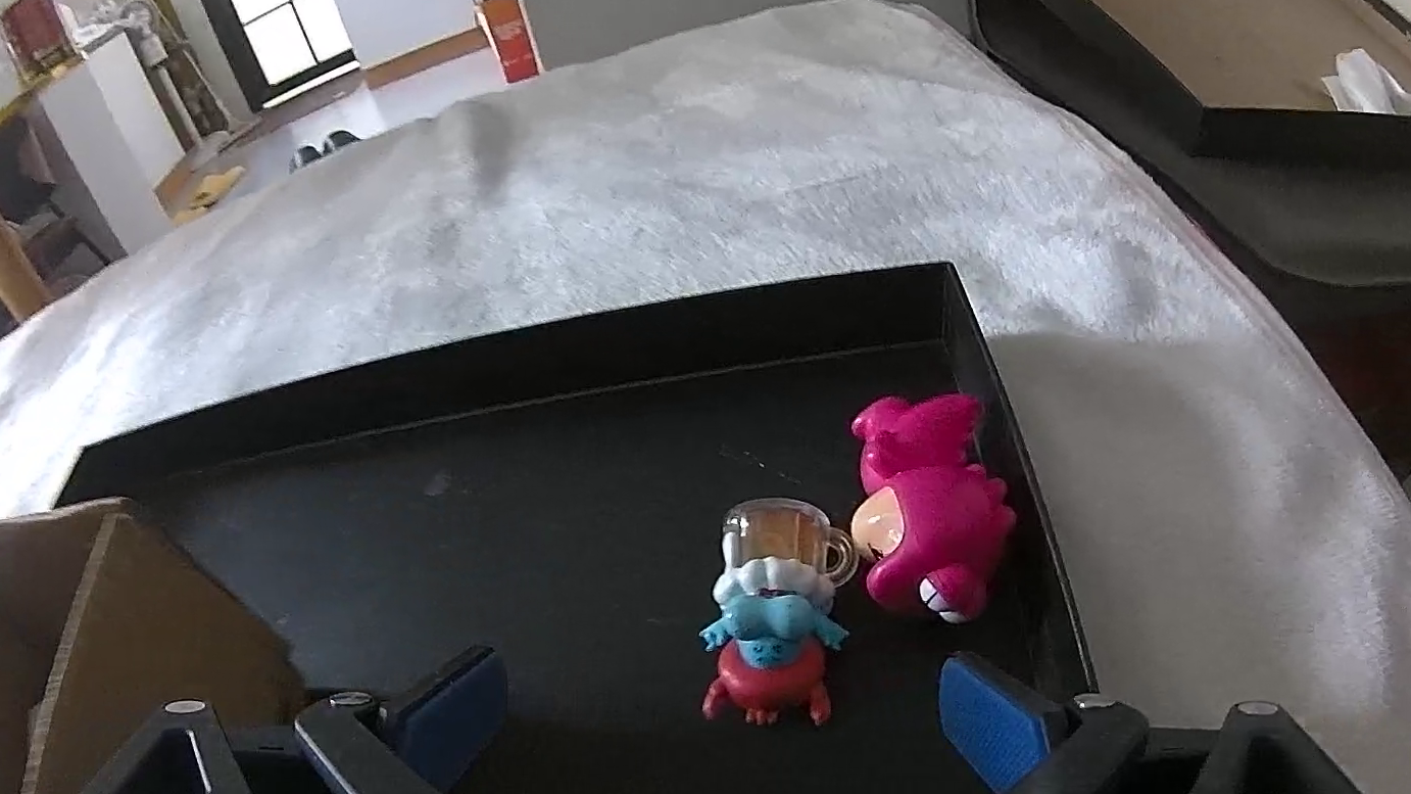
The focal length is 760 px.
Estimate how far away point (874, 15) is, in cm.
47.0
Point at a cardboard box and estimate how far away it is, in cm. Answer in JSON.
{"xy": [79, 619], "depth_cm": 11.7}
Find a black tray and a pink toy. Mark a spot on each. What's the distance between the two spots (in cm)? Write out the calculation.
Black tray: pixel (533, 489), depth ≈ 23.8 cm
Pink toy: pixel (935, 522), depth ≈ 17.0 cm
Offset in the image plane ≈ 10.9 cm
Depth offset = 23.8 - 17.0 = 6.8 cm
Total distance = √(offset in the image plane² + depth offset²) = √(10.9² + 6.8²) = 12.8 cm
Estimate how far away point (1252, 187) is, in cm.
30.9
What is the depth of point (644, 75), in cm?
47.5
